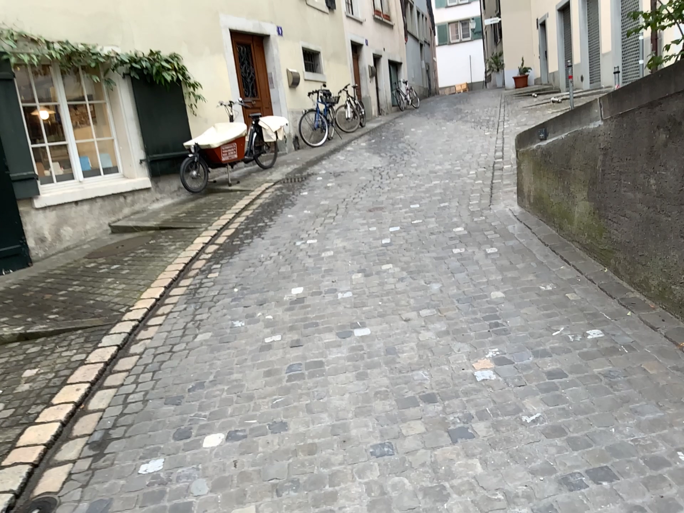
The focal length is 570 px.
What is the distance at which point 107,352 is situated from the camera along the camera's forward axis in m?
3.60

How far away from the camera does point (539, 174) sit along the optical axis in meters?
4.50

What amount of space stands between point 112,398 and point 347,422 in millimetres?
1381

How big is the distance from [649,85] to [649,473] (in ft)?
6.80

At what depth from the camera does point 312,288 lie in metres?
4.13

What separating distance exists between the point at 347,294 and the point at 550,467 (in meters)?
2.06

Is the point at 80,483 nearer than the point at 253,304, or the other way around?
the point at 80,483

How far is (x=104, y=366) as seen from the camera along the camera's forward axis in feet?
11.3

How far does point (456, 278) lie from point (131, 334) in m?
2.25

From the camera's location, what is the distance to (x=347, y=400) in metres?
2.70

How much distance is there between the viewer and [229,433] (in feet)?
8.55

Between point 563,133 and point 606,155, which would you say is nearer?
point 606,155

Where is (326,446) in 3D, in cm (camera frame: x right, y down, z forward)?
(-4, 80, 239)

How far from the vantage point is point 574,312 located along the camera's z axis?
314cm

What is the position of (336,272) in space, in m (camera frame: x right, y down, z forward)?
(0.00, 0.12, 4.36)

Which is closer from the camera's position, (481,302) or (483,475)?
(483,475)

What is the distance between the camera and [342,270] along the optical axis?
4391 mm

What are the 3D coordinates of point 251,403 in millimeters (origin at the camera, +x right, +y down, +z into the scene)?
(-420, 726, 2822)

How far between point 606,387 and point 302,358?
1.54 m

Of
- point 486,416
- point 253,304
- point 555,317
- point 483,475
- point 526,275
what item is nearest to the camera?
point 483,475

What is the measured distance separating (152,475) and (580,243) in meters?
3.00

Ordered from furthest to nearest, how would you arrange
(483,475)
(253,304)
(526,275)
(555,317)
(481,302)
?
(253,304), (526,275), (481,302), (555,317), (483,475)

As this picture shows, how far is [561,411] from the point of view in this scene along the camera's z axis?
2355mm
